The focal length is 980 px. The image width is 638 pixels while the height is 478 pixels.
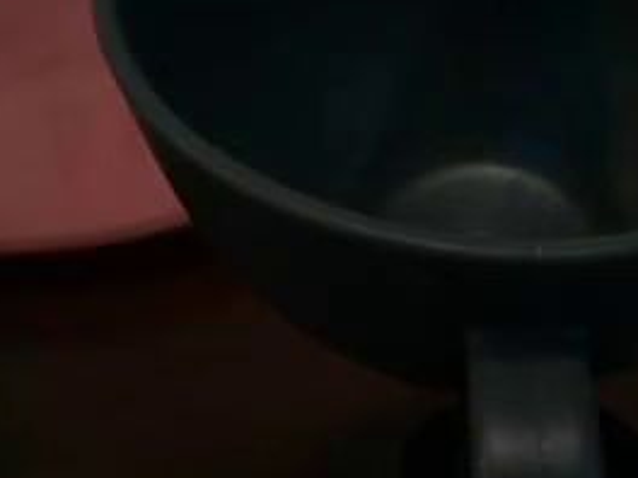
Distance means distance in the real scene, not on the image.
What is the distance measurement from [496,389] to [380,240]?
0.017 m

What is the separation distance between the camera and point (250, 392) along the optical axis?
0.234 metres

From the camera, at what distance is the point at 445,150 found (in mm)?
167

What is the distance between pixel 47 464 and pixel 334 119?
0.114 m

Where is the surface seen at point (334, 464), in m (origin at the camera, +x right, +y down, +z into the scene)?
(0.004, 0.049, 0.212)

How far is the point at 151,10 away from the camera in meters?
0.116

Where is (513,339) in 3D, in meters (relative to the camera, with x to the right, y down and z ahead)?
(0.018, 0.009, 0.087)

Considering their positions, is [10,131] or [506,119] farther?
[10,131]

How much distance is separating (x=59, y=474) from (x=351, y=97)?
11.6cm

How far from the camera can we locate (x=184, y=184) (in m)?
0.094

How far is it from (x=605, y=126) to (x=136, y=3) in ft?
0.266

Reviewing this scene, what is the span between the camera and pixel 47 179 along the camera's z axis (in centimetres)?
30.9

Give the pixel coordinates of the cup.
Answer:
(503, 56)

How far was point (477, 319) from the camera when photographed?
8.5 cm

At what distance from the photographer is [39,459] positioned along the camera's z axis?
0.224 m

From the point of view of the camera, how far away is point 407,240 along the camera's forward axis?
7.9 centimetres
